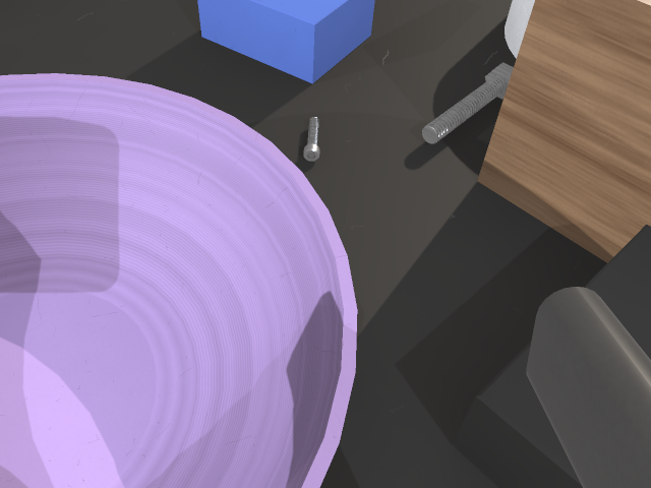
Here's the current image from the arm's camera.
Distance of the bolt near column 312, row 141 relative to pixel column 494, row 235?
approximately 77 mm

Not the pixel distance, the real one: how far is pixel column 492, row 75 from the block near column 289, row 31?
approximately 89 mm

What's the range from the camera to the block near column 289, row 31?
approximately 259 mm

